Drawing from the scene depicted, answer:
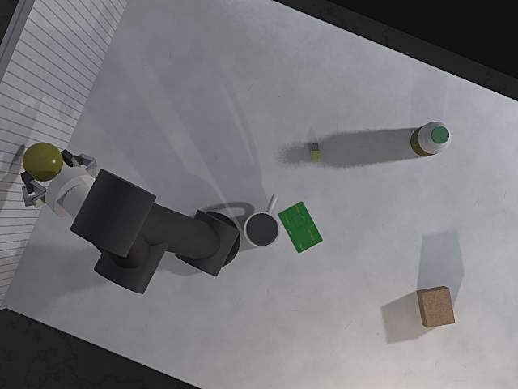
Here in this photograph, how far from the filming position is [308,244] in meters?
1.999

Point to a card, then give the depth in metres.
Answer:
(300, 227), 1.999 metres

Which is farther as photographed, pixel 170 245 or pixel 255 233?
pixel 255 233

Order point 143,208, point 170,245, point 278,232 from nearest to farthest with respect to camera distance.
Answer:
point 143,208 < point 170,245 < point 278,232

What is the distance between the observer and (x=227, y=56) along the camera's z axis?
200.6 centimetres

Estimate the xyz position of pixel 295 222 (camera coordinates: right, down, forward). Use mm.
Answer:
(71, 54, 2000)

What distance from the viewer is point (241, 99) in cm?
200.5

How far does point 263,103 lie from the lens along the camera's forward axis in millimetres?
2005

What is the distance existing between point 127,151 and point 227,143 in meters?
0.194

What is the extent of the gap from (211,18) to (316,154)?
0.332 meters

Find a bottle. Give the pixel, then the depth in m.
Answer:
[430, 139], 1.846 m

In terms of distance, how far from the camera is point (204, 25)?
2.007 meters

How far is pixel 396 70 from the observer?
6.581ft

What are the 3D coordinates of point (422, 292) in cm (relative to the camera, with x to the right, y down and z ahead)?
(30.6, 18.2, 194.6)

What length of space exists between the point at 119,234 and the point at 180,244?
0.824 feet

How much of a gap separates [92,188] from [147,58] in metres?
0.699

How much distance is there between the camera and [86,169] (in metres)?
1.641

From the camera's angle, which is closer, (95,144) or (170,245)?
(170,245)

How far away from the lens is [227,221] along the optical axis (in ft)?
6.448
